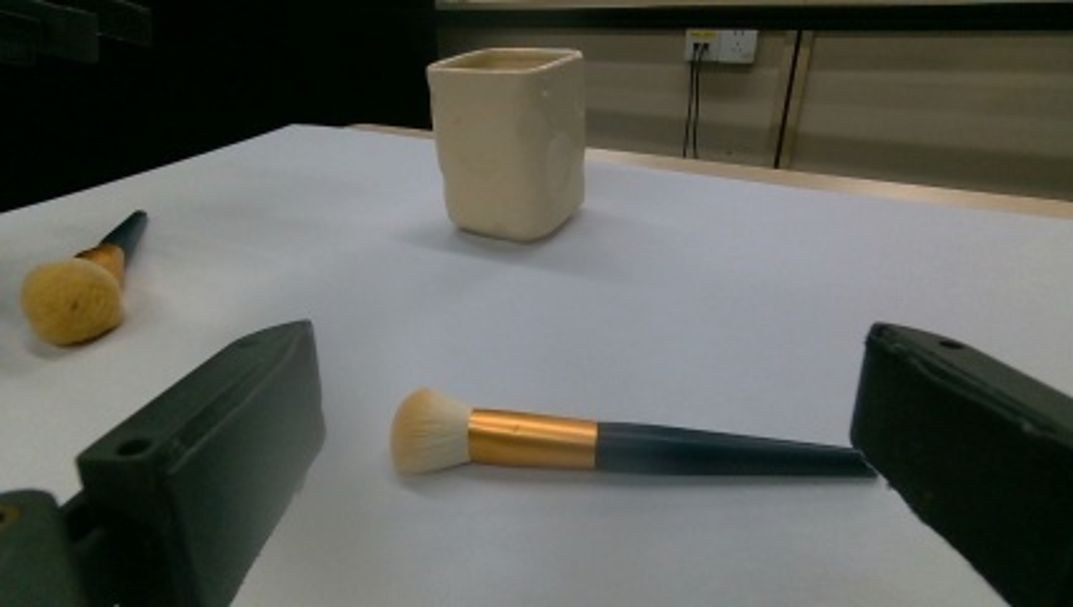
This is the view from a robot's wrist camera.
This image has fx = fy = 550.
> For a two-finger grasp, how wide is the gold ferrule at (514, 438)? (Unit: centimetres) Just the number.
2
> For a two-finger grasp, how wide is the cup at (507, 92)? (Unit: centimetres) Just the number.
9
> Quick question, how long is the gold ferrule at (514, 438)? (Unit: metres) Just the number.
0.04
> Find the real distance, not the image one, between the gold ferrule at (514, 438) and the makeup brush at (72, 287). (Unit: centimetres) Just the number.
25
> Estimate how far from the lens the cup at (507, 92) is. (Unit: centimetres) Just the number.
31
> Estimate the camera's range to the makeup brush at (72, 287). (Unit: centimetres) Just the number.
28
